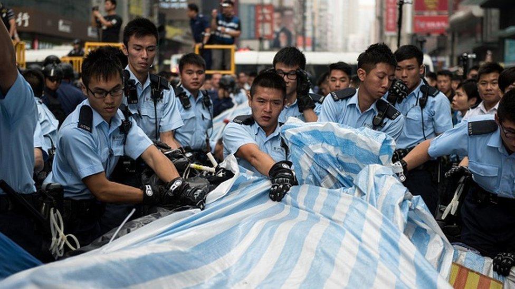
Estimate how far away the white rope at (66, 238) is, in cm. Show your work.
Edge pixels: (51, 207), (72, 250)
Actual size ≈ 27.3 cm
Size in pixels = √((72 - 51)² + (250 - 207)²) = 48 px
Focal length ≈ 800 px
Distance = focal length × actual size / size in pixels = 800 × 27.3 / 48 = 455.0 cm
